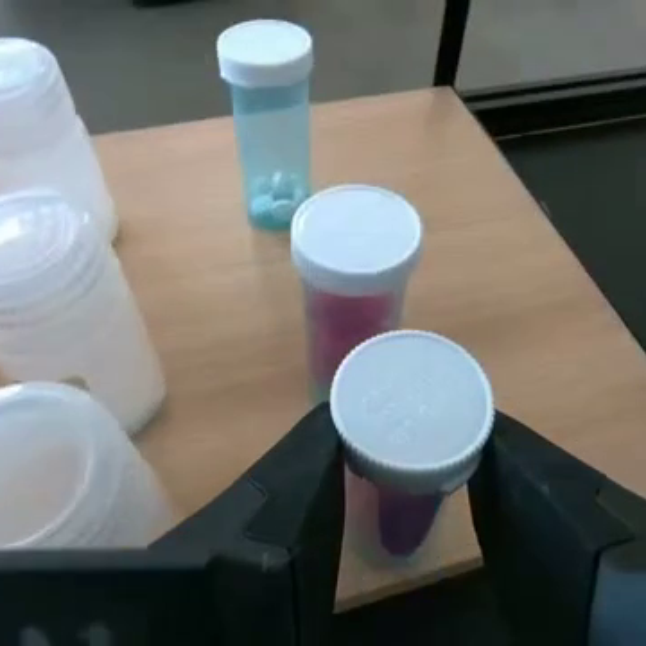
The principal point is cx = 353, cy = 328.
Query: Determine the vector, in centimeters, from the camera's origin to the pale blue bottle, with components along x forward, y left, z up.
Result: 16.1, 2.5, 7.9
